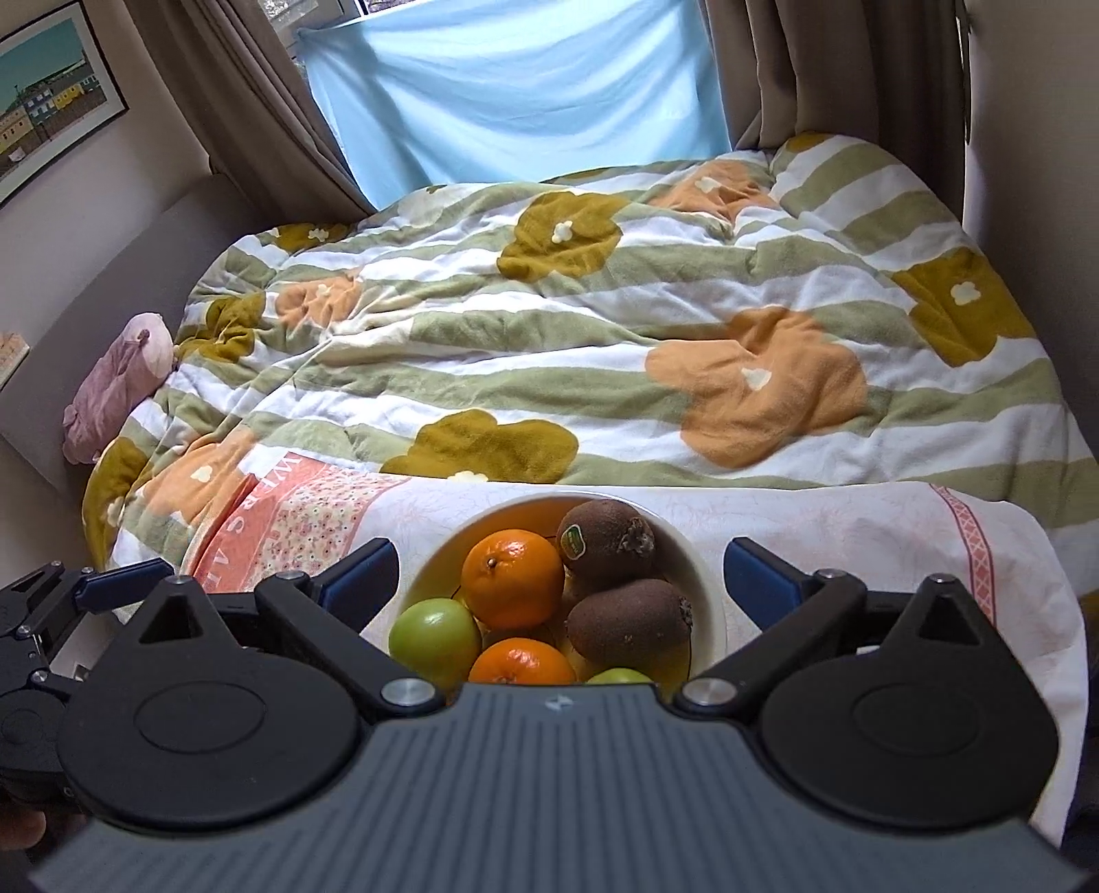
Input: To centre the pink soft toy, which direction would be productive to pan, left or right? Answer in JSON.
Output: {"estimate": "left"}
Input: If I nudge the apple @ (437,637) closer to the pink soft toy, which way does it travel in the photo, right or left? Answer in JSON.
Output: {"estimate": "left"}
Input: Which sideways nudge to the apple is the risky one with the brown kiwi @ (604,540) nearby, left or right from the camera's view? Answer in JSON.
Output: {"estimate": "right"}
Input: Which would a tape measure from the camera show a bigger reading for, the pink soft toy or the apple? Answer in JSON.
Output: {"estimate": "the pink soft toy"}
Input: Which of the brown kiwi or the pink soft toy sits with a smaller gap to the image's upper border? Answer in JSON.
Output: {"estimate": "the pink soft toy"}
